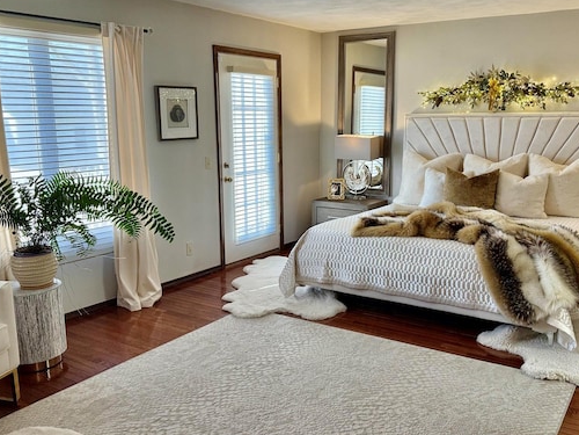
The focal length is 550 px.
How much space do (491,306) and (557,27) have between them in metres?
3.01

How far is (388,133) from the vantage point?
6148mm

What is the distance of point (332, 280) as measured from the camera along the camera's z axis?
429 cm

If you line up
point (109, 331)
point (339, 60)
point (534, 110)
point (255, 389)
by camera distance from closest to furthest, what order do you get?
point (255, 389) < point (109, 331) < point (534, 110) < point (339, 60)

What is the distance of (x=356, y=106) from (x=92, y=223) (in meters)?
3.37

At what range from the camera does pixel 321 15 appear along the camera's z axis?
5.36 meters

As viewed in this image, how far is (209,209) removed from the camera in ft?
17.5

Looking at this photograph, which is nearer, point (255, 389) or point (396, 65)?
point (255, 389)

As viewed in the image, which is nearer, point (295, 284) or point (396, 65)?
point (295, 284)

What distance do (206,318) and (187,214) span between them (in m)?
1.22

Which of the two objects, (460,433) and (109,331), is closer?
(460,433)

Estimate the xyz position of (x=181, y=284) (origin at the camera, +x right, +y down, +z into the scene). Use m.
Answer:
(-0.98, 0.61, 5.10)

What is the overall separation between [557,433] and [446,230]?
65.7 inches

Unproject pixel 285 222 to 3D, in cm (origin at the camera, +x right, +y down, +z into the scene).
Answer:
(-4, 5, 639)

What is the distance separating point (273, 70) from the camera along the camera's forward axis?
5.90 m

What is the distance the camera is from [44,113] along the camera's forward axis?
3.95m

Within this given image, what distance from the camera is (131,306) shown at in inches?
175

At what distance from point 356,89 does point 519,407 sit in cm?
438

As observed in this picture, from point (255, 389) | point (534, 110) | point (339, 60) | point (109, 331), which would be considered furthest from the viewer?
point (339, 60)

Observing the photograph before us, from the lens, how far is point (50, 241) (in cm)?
356

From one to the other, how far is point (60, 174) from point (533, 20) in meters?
4.38

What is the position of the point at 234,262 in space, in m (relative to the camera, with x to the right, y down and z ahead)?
(-0.56, 0.47, 5.74)

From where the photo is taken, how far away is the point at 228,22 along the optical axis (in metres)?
5.31
